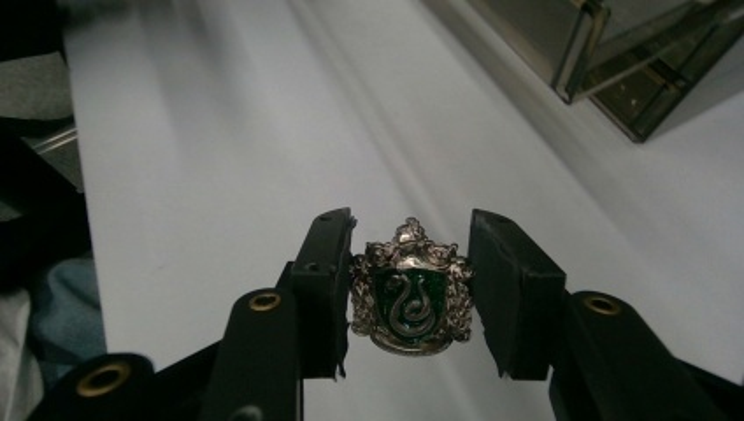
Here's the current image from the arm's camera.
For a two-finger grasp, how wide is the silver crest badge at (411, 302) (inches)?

Roughly 1.0 in.

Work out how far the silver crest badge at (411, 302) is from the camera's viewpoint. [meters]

The camera is 0.084 m from the silver crest badge at (411, 302).

